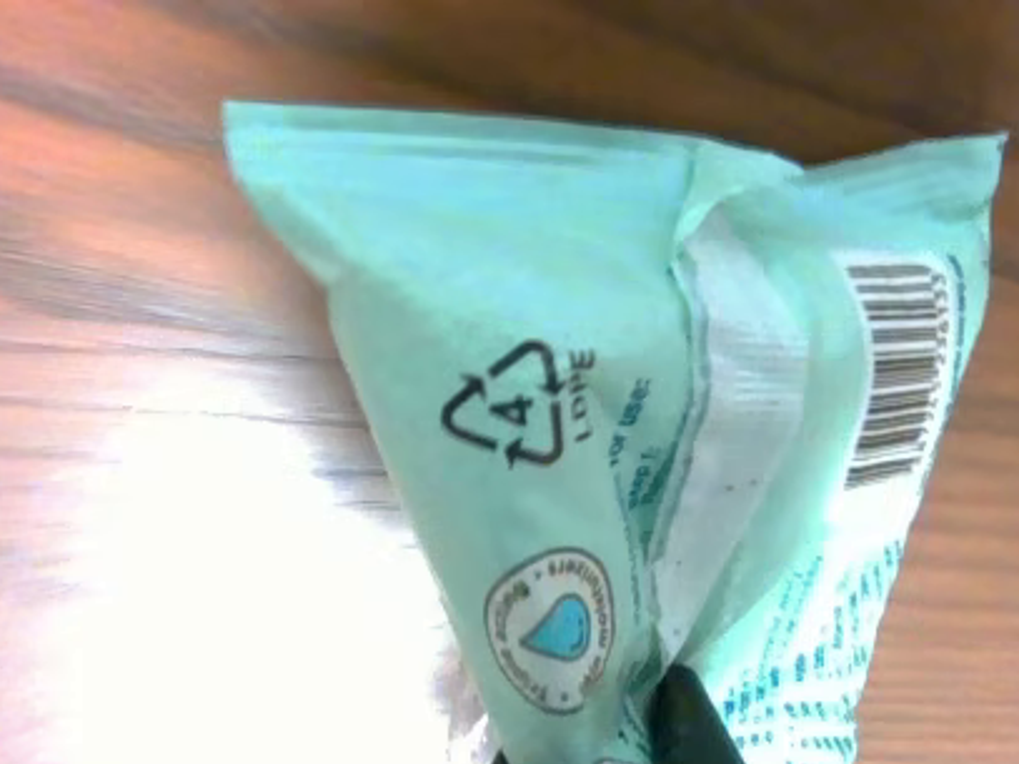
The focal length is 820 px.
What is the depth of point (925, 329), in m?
0.09
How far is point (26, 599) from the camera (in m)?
0.11
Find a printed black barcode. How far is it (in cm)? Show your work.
Location: (900, 286)
Opposite edges: (897, 261), (899, 476)
Apparent size = sqrt((899 - 897)^2 + (476 - 261)^2) = 215 px
True size: about 2.6 cm
Distance = focal length * true size / apparent size = 820 * 2.6 / 215 = 9.9 cm
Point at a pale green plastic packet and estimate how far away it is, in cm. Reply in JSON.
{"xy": [657, 316], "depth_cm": 8.6}
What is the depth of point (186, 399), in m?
0.10
